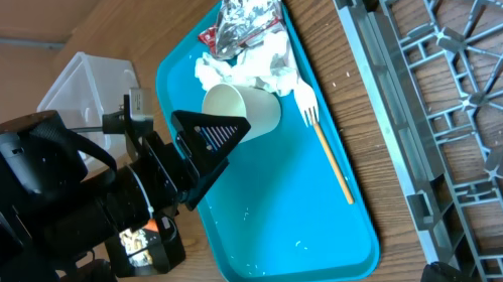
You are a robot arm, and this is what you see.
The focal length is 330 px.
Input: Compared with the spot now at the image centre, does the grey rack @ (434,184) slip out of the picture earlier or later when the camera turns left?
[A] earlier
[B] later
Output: [A] earlier
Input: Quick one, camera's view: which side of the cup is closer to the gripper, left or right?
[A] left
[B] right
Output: [B] right
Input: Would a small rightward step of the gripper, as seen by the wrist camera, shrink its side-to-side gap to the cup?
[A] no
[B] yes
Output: [A] no
